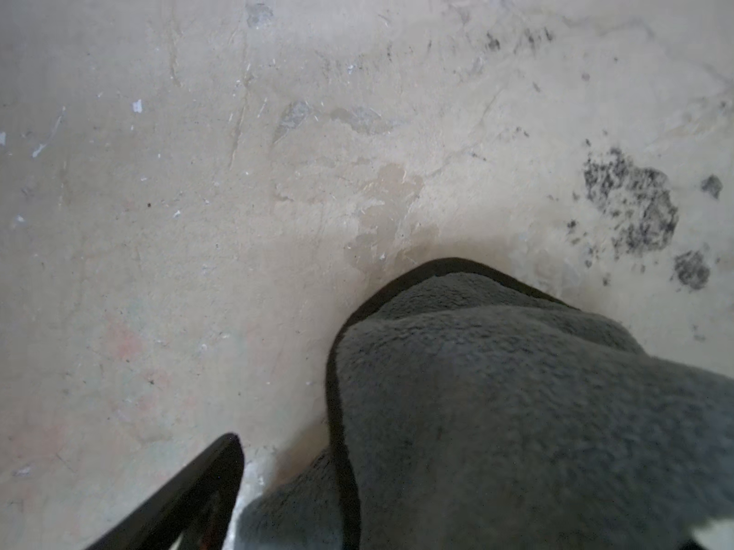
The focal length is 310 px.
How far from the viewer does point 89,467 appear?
0.146 m

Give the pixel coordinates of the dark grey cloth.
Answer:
(525, 405)

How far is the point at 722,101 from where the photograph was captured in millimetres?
163

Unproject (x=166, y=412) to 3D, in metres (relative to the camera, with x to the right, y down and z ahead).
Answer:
(-0.090, 0.058, 0.149)

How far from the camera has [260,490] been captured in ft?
0.458

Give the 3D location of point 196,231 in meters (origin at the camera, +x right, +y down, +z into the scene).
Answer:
(-0.086, -0.021, 0.165)

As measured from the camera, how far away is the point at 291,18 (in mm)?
189

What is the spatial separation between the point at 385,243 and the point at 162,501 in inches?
4.68

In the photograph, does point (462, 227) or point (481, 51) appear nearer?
point (462, 227)

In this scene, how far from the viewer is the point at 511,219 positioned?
0.156m

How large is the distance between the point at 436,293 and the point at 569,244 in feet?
0.253

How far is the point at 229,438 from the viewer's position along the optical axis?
9.2 cm

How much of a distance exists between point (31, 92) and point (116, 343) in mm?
146

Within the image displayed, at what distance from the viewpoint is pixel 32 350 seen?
0.520ft

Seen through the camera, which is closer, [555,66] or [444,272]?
[444,272]

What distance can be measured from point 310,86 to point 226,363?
146mm

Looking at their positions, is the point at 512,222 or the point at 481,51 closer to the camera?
the point at 512,222

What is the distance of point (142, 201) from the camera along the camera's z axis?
0.170m
